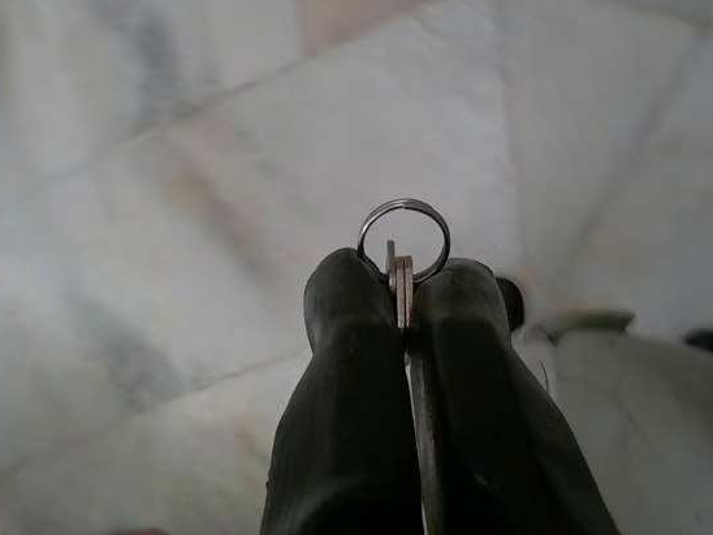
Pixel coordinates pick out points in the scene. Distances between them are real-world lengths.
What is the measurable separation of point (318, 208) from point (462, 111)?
21.4cm

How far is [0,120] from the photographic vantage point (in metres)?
0.828

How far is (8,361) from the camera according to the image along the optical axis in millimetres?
844

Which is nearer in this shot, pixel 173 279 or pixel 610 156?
pixel 610 156

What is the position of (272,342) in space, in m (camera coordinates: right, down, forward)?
(-0.111, 0.099, 0.694)

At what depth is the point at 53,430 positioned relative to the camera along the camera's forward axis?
841 millimetres

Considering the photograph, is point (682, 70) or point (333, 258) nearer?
point (333, 258)

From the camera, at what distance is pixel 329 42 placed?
648mm

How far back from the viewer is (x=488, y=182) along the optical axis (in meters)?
0.630

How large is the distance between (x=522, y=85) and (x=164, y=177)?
1.566 ft

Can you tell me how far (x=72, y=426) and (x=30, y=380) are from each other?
10.1 cm

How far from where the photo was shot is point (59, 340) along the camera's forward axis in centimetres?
80.5

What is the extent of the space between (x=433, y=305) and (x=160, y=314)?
0.716m

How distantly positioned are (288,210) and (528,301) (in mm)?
320

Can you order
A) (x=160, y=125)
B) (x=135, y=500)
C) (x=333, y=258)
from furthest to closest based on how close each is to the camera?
(x=135, y=500) → (x=160, y=125) → (x=333, y=258)

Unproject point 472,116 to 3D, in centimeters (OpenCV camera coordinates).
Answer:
(14.0, -18.2, 62.7)

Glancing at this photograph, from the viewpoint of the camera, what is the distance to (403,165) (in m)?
0.644

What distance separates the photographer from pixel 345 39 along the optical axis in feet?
2.115

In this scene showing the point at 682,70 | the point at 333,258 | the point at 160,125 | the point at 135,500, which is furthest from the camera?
the point at 135,500

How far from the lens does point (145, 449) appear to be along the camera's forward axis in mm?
793

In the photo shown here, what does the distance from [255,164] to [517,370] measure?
2.125ft

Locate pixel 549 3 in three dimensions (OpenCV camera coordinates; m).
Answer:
(0.226, -0.309, 0.603)
